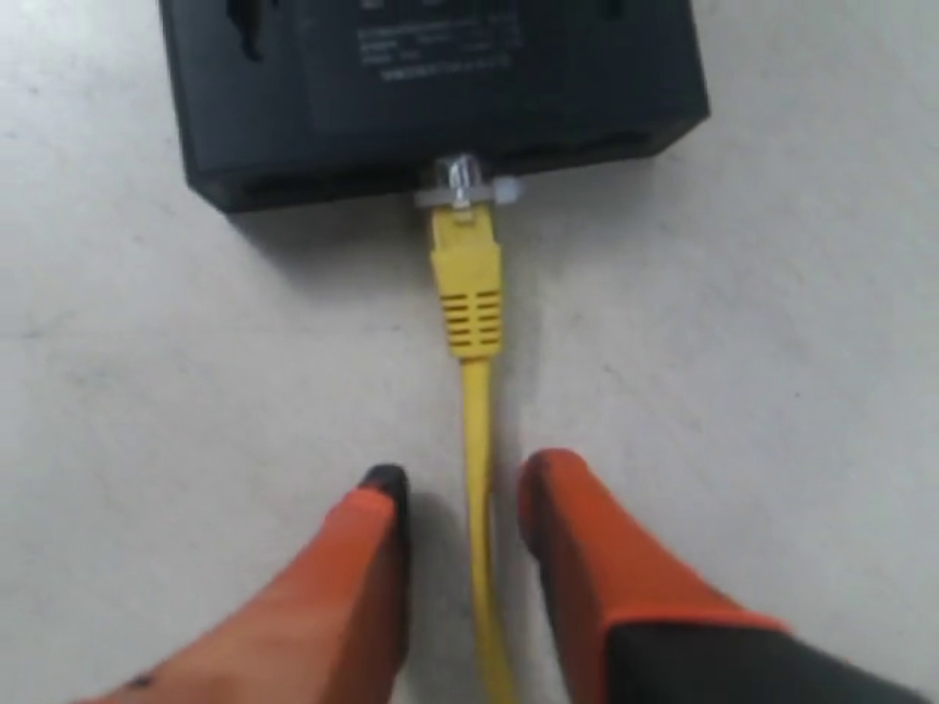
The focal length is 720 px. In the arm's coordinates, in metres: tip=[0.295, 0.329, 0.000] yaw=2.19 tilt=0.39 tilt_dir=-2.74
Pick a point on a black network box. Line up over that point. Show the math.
Black network box: at (424, 90)
Where the gripper would land: (475, 522)
Error right in the image ≈ -0.010 m
Error up in the image ≈ 0.069 m
Image right, in the arm's axes = (cos(yaw), sin(yaw)) = (cos(2.19), sin(2.19)) = (-0.580, 0.814)
Image up, in the arm's axes = (-sin(yaw), cos(yaw)) = (-0.814, -0.580)
Move = error right × image right + error up × image up = -0.010 × (-0.580, 0.814) + 0.069 × (-0.814, -0.580) = (-0.050, -0.048) m
New position = tip + move = (0.295, 0.329) + (-0.050, -0.048) = (0.245, 0.281) m
Length of the move = √((-0.050)² + (-0.048)²) = 0.069 m
Lined up to begin with (within 0.02 m)? 0.069 ≥ 0.02, so no
